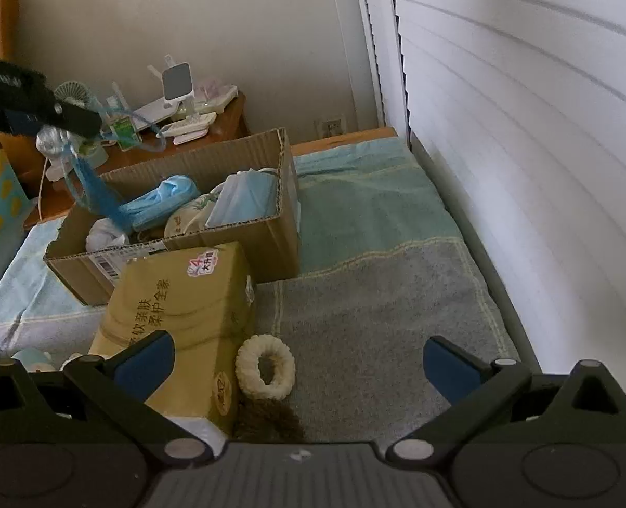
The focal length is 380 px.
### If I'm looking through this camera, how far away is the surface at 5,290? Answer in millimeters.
399mm

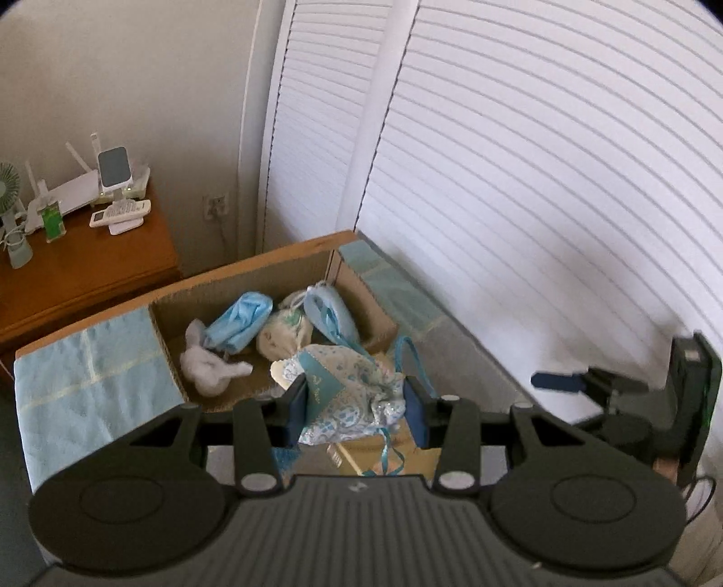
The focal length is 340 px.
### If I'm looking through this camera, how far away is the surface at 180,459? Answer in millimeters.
61mm

